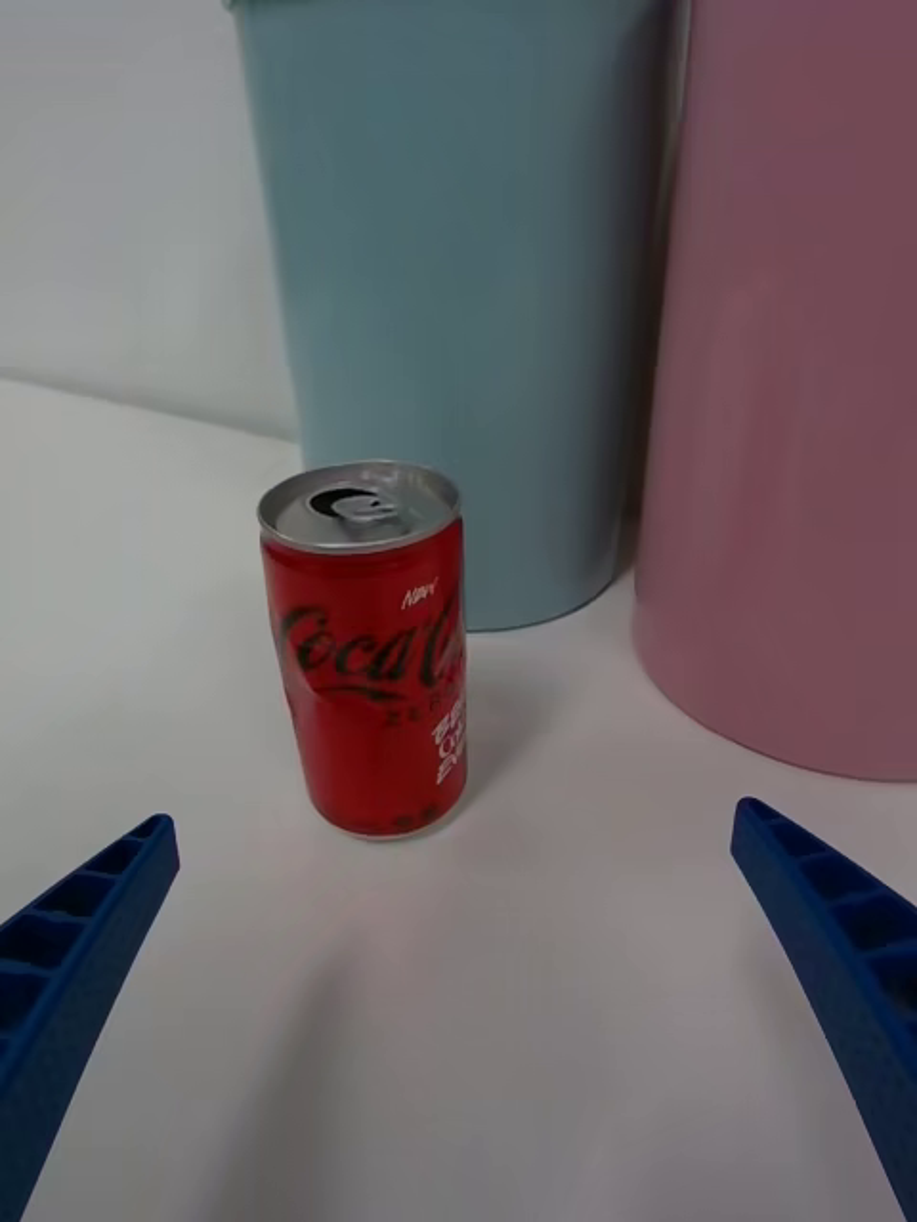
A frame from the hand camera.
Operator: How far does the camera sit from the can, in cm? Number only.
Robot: 18.8
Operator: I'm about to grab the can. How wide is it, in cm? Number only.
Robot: 5.0
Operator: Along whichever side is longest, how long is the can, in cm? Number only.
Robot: 10.9
